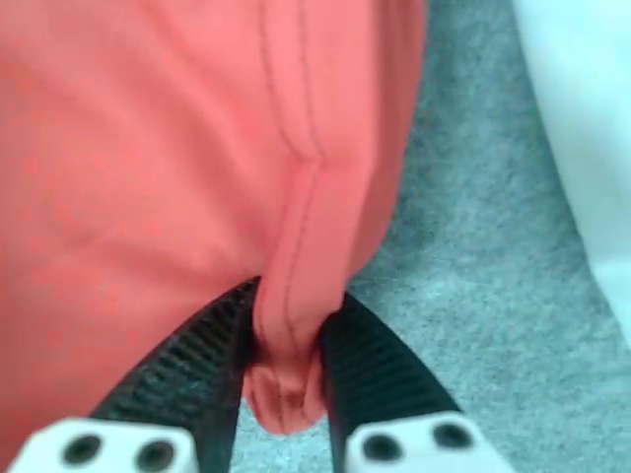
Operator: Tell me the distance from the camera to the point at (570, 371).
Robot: About 130 mm.
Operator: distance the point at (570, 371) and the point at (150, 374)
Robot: About 115 mm.
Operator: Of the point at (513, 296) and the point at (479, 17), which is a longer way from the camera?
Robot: The point at (513, 296).
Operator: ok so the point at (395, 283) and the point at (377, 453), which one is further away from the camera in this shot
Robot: The point at (395, 283).
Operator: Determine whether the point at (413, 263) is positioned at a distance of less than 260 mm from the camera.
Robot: Yes.
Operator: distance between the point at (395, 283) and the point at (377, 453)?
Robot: About 51 mm.
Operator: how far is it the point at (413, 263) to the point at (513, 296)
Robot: About 28 mm.
